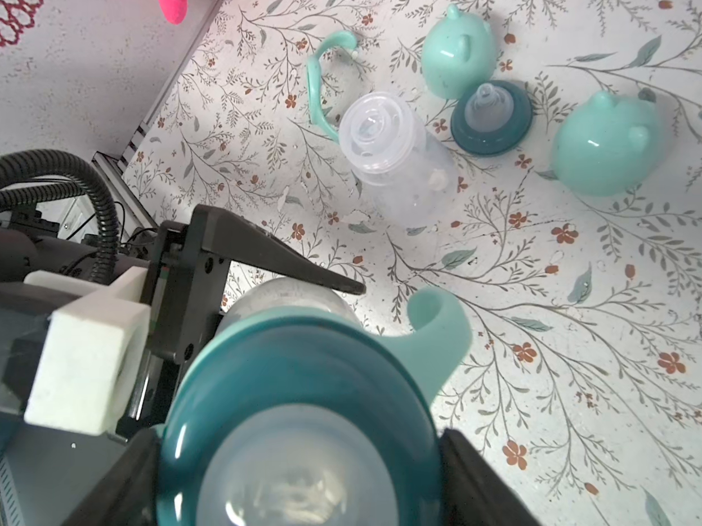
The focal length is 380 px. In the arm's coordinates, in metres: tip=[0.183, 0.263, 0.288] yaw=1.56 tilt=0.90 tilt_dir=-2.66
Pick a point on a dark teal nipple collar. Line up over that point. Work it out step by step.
Dark teal nipple collar: pixel (290, 369)
Going straight down, the gripper lands at: (302, 454)
Offset right in the picture ≈ 0.008 m (as if seen from straight overhead; perspective puts the point's pixel left of the landing spot)
Offset up in the picture ≈ 0.019 m
Picture right, in the arm's axes = (cos(yaw), sin(yaw)) = (cos(1.56), sin(1.56)) = (0.011, 1.000)
Picture up, in the arm's axes = (-sin(yaw), cos(yaw)) = (-1.000, 0.011)
Move = offset right · picture right + offset up · picture up = 0.008 · (0.011, 1.000) + 0.019 · (-1.000, 0.011) = (-0.019, 0.008) m
Goal = tip + move = (0.183, 0.263) + (-0.019, 0.008) = (0.164, 0.271) m
Length of the move = √((-0.019)² + 0.008²) = 0.021 m
Lined up before moving (within 0.02 m)? 0.021 ≥ 0.02, so no
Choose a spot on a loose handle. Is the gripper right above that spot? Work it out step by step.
Loose handle: pixel (315, 78)
Going straight down, the gripper lands at: (302, 454)
Offset right in the picture ≈ -0.106 m (as if seen from straight overhead; perspective puts the point's pixel right of the landing spot)
Offset up in the picture ≈ 0.285 m
Picture right, in the arm's axes = (cos(yaw), sin(yaw)) = (cos(1.56), sin(1.56)) = (0.011, 1.000)
Picture up, in the arm's axes = (-sin(yaw), cos(yaw)) = (-1.000, 0.011)
Move = offset right · picture right + offset up · picture up = -0.106 · (0.011, 1.000) + 0.285 · (-1.000, 0.011) = (-0.286, -0.103) m
Goal = tip + move = (0.183, 0.263) + (-0.286, -0.103) = (-0.103, 0.160) m
Length of the move = √((-0.286)² + (-0.103)²) = 0.304 m
Lined up (within 0.02 m)? 0.304 ≥ 0.02, so no
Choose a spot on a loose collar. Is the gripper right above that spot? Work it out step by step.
Loose collar: pixel (492, 120)
Going straight down, the gripper lands at: (302, 454)
Offset right in the picture ≈ 0.049 m
Offset up in the picture ≈ 0.211 m
Picture right, in the arm's axes = (cos(yaw), sin(yaw)) = (cos(1.56), sin(1.56)) = (0.011, 1.000)
Picture up, in the arm's axes = (-sin(yaw), cos(yaw)) = (-1.000, 0.011)
Move = offset right · picture right + offset up · picture up = 0.049 · (0.011, 1.000) + 0.211 · (-1.000, 0.011) = (-0.210, 0.051) m
Goal = tip + move = (0.183, 0.263) + (-0.210, 0.051) = (-0.027, 0.314) m
Length of the move = √((-0.210)² + 0.051²) = 0.216 m
Lined up (within 0.02 m)? 0.216 ≥ 0.02, so no
